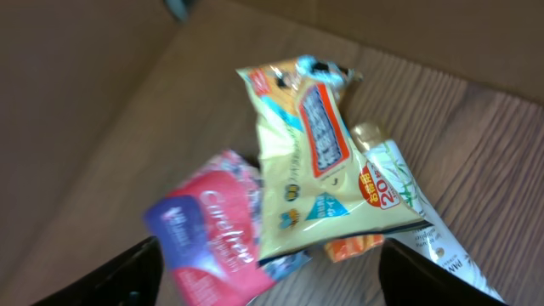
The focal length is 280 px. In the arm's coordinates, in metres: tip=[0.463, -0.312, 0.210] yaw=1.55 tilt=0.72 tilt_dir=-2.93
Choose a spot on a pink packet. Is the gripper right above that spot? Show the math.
Pink packet: pixel (207, 234)
Where the gripper would land: (309, 235)
Gap right in the image ≈ -0.091 m
Gap up in the image ≈ 0.001 m
Image right, in the arm's axes = (cos(yaw), sin(yaw)) = (cos(1.55), sin(1.55)) = (0.021, 1.000)
Image up, in the arm's axes = (-sin(yaw), cos(yaw)) = (-1.000, 0.021)
Move = gap right * image right + gap up * image up = -0.091 * (0.021, 1.000) + 0.001 * (-1.000, 0.021) = (-0.003, -0.091) m
Goal = tip + move = (0.463, -0.312) + (-0.003, -0.091) = (0.460, -0.403) m
Distance to move = sqrt((-0.003)^2 + (-0.091)^2) = 0.091 m
Lined up (within 0.02 m)? 0.091 >= 0.02, so no
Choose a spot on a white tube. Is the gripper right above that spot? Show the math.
White tube: pixel (439, 248)
Where the gripper would land: (309, 235)
Gap right in the image ≈ 0.118 m
Gap up in the image ≈ -0.010 m
Image right, in the arm's axes = (cos(yaw), sin(yaw)) = (cos(1.55), sin(1.55)) = (0.021, 1.000)
Image up, in the arm's axes = (-sin(yaw), cos(yaw)) = (-1.000, 0.021)
Move = gap right * image right + gap up * image up = 0.118 * (0.021, 1.000) + (-0.010) * (-1.000, 0.021) = (0.012, 0.118) m
Goal = tip + move = (0.463, -0.312) + (0.012, 0.118) = (0.475, -0.194) m
Distance to move = sqrt(0.012^2 + 0.118^2) = 0.119 m
Lined up (within 0.02 m)? 0.119 >= 0.02, so no
